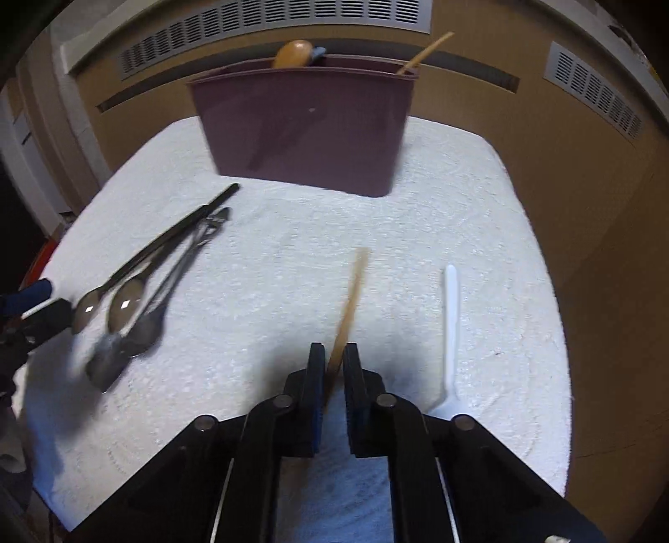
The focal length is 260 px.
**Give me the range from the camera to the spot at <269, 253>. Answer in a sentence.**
The camera sees the spot at <269, 253> at a depth of 17 cm.

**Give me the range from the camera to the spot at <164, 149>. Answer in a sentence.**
The camera sees the spot at <164, 149> at a depth of 28 cm.

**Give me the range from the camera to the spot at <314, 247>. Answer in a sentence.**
The camera sees the spot at <314, 247> at a depth of 17 cm.

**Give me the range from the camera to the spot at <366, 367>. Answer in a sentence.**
The camera sees the spot at <366, 367> at a depth of 13 cm.

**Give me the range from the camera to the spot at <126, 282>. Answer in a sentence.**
The camera sees the spot at <126, 282> at a depth of 15 cm.

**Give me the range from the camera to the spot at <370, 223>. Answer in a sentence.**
The camera sees the spot at <370, 223> at a depth of 18 cm.

